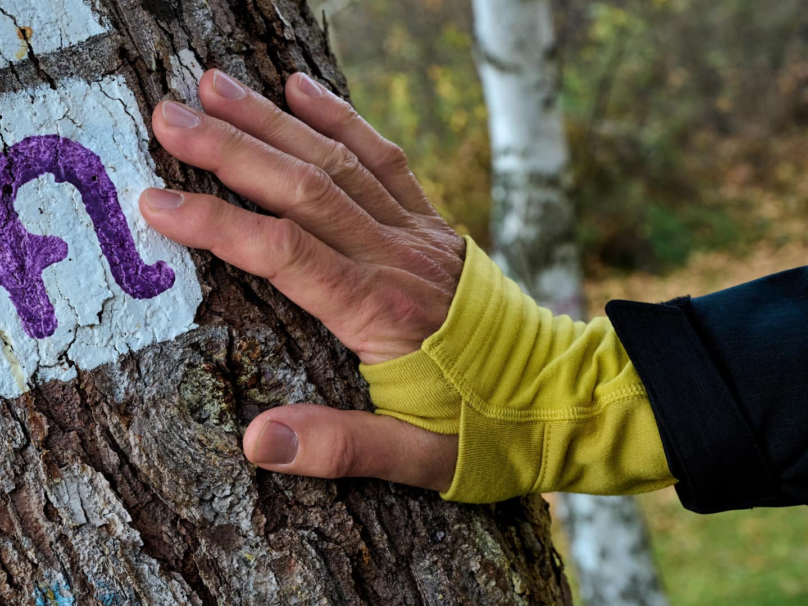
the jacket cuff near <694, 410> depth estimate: 38.5 cm
